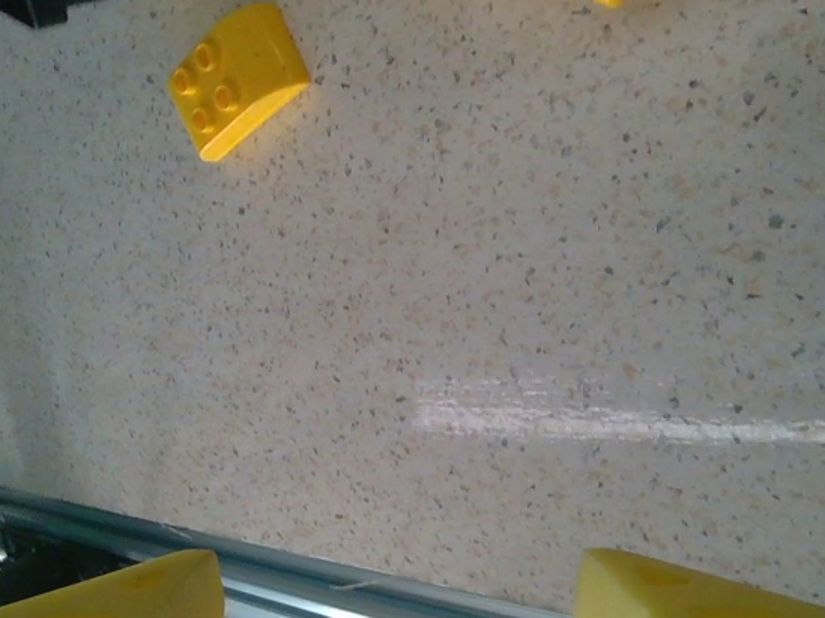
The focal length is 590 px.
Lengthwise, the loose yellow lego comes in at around 0.056 m.
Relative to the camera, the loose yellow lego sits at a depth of 0.216 m.
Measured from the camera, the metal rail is 0.325 m away.
